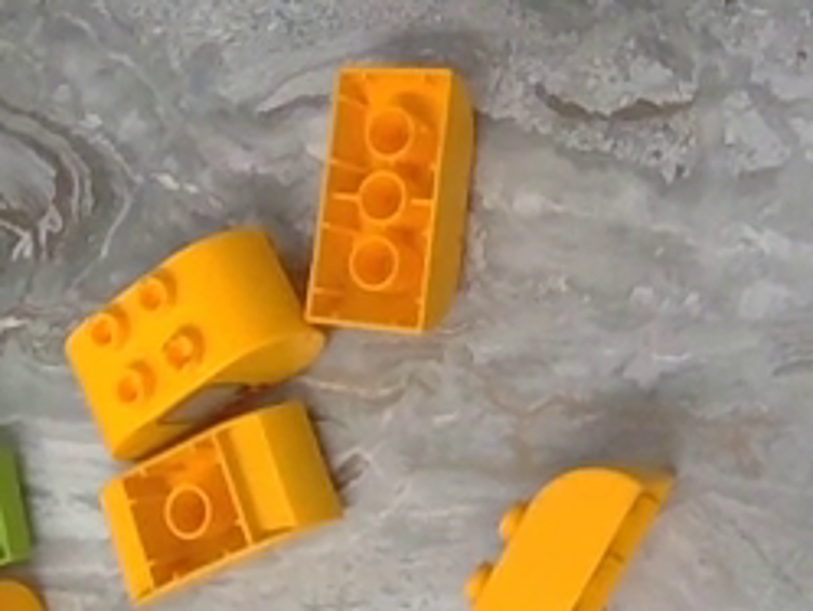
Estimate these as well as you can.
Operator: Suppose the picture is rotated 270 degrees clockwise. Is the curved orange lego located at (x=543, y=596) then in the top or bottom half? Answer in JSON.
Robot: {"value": "top"}
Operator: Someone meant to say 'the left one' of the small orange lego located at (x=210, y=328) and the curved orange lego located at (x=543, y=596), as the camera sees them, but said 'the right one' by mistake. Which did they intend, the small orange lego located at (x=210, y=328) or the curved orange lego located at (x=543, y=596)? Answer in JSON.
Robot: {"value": "the small orange lego"}
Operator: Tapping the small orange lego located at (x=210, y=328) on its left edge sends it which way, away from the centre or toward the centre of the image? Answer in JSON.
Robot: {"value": "toward the centre"}
